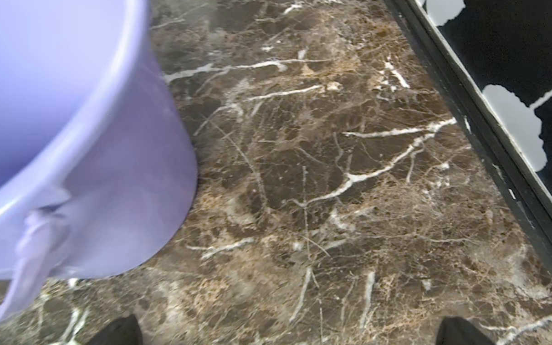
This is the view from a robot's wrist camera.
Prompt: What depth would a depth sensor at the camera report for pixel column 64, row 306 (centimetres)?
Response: 27.2 centimeters.

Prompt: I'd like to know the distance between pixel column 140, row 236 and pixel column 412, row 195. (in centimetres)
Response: 23.9 centimeters.

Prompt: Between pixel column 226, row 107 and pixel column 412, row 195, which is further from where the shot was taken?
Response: Pixel column 226, row 107.

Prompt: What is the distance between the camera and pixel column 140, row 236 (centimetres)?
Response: 24.0 centimeters.

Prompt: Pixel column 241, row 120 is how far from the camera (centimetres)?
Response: 32.7 centimeters.

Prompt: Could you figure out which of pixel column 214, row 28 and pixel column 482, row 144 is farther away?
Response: Pixel column 214, row 28.

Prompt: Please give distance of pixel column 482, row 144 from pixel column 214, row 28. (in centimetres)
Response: 33.2 centimeters.

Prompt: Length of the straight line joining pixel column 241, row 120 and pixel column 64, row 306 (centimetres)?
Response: 22.0 centimeters.

